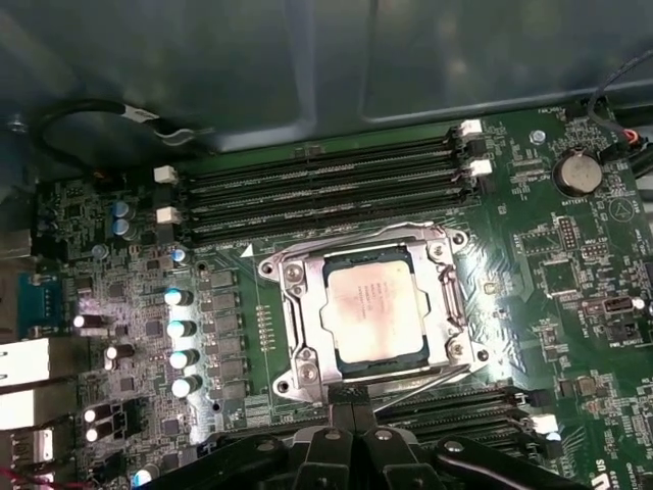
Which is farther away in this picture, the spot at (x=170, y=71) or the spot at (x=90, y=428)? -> spot at (x=90, y=428)
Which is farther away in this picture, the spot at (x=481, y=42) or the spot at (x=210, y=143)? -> spot at (x=210, y=143)
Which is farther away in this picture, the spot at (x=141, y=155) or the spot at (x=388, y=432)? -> spot at (x=141, y=155)
